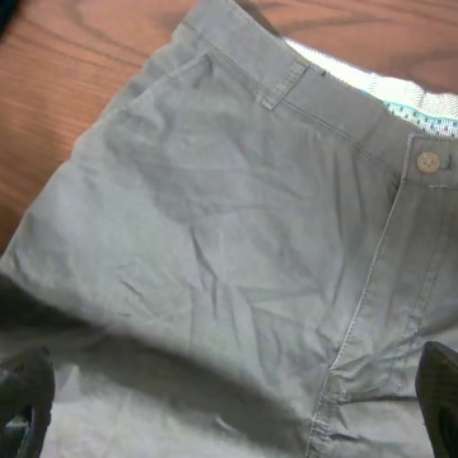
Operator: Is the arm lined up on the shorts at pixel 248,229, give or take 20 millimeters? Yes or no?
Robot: No.
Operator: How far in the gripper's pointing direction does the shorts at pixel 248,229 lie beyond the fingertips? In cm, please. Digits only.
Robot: 19.8
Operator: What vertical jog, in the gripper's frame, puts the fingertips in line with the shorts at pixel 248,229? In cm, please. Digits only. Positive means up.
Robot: -5.4
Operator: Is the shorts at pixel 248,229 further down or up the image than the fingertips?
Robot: Up.
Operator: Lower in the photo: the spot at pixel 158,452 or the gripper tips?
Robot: The spot at pixel 158,452.
